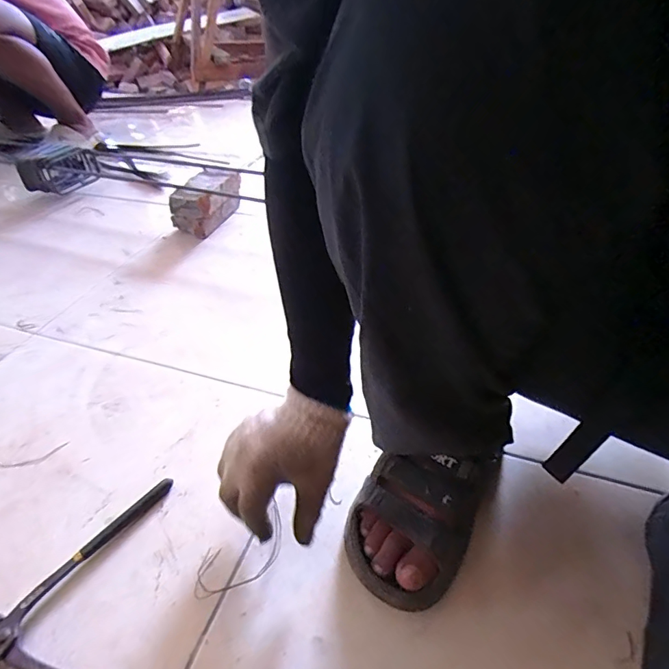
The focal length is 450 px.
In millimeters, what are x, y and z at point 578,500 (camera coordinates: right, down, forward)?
(259, 178, 489)

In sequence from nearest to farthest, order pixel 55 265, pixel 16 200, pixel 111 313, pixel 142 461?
pixel 142 461 < pixel 111 313 < pixel 55 265 < pixel 16 200

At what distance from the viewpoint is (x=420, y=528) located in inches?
16.11

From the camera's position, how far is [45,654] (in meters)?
0.373

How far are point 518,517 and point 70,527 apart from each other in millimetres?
475

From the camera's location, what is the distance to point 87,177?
3.809 ft

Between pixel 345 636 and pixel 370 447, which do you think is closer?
pixel 345 636

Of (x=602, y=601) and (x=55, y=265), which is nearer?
(x=602, y=601)

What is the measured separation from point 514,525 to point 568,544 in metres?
0.051

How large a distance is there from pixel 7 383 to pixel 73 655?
419 mm

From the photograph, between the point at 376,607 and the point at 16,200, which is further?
the point at 16,200

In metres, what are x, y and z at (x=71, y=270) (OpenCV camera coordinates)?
(-0.519, -0.126, 0.869)

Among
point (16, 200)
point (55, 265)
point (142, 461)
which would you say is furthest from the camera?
point (16, 200)

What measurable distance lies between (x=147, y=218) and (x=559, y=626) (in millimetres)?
1061

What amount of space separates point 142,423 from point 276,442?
0.879ft

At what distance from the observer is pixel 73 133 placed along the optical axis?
144.5cm

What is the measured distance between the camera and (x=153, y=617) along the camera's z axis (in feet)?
1.318

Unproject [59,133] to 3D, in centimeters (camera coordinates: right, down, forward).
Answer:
(-84.5, -61.3, 136.6)

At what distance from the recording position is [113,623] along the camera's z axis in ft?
1.296

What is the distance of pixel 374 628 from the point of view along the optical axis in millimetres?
392

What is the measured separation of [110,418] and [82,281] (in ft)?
1.220

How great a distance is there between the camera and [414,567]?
399 millimetres

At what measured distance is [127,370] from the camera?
653mm
